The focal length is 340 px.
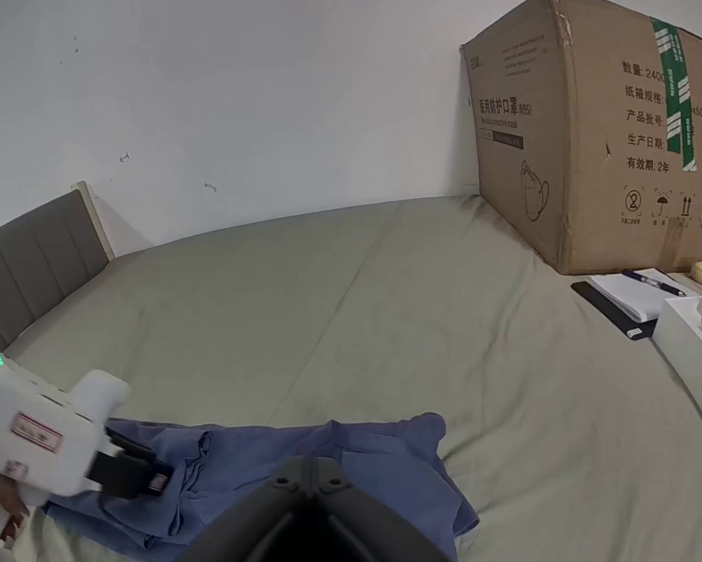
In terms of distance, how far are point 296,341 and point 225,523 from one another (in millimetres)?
418

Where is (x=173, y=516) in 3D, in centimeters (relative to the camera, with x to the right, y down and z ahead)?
(-15.4, 20.8, 21.8)

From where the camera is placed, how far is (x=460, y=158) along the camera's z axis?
104.9cm

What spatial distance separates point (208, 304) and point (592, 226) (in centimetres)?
74.4

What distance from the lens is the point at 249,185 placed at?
1127mm

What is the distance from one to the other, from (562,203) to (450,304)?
286mm

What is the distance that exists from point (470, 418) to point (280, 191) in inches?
39.51

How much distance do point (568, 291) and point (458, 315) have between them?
213mm

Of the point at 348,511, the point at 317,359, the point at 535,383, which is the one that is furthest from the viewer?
the point at 317,359

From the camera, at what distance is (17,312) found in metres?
0.724

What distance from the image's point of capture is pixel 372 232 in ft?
2.778

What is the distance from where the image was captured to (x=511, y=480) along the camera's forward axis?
244 millimetres

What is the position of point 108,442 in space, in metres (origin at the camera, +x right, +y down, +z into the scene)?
(-0.188, 0.123, 0.194)

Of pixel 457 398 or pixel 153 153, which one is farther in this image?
pixel 153 153

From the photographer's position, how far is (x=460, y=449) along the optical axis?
11.16 inches

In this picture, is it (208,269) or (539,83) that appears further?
(208,269)

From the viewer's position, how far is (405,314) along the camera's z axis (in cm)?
49.8

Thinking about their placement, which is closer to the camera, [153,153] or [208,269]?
[208,269]

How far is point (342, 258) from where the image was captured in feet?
2.360

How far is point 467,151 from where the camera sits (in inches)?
40.75

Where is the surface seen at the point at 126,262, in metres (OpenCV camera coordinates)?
(-0.872, -0.096, 1.117)

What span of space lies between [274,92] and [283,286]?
72.0cm

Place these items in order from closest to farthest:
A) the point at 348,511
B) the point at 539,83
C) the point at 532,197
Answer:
the point at 348,511 < the point at 539,83 < the point at 532,197
